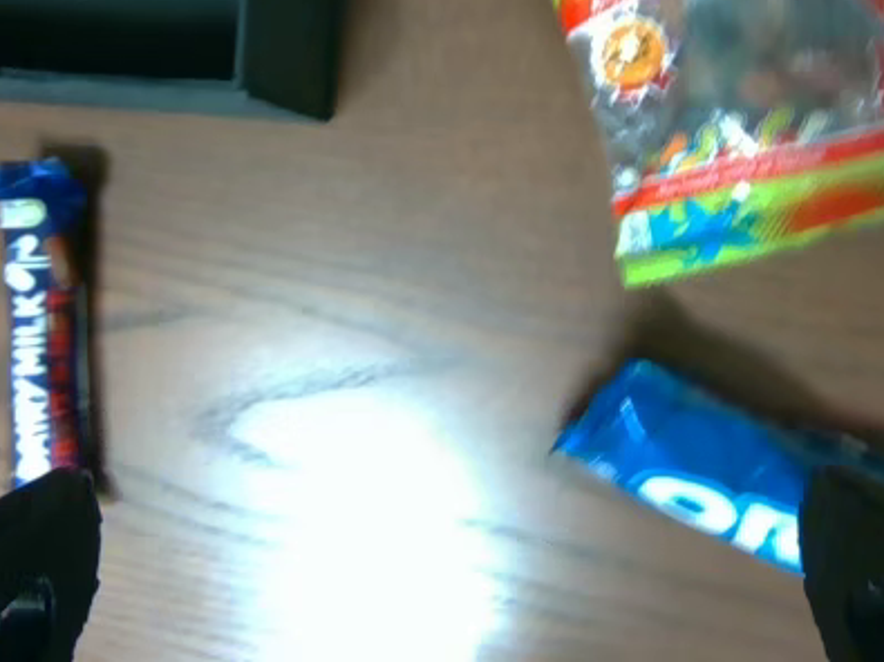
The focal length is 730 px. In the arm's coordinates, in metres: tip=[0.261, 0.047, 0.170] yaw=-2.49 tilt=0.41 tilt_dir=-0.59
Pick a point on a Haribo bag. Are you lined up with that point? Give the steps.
Haribo bag: at (815, 103)
Spot straight below the gripper: (508, 330)
Gap right in the picture ≈ 0.097 m
Gap up in the picture ≈ 0.078 m
Picture right, in the arm's axes = (cos(yaw), sin(yaw)) = (cos(-2.49), sin(-2.49)) = (-0.795, -0.606)
Picture up, in the arm's axes = (-sin(yaw), cos(yaw)) = (0.606, -0.795)
Move = gap right · picture right + gap up · picture up = 0.097 · (-0.795, -0.606) + 0.078 · (0.606, -0.795) = (-0.030, -0.121) m
Target = tip + move = (0.261, 0.047) + (-0.030, -0.121) = (0.231, -0.074) m
Length of the move = √((-0.030)² + (-0.121)²) = 0.125 m
Lined up (within 0.02 m)? 0.125 ≥ 0.02, so no
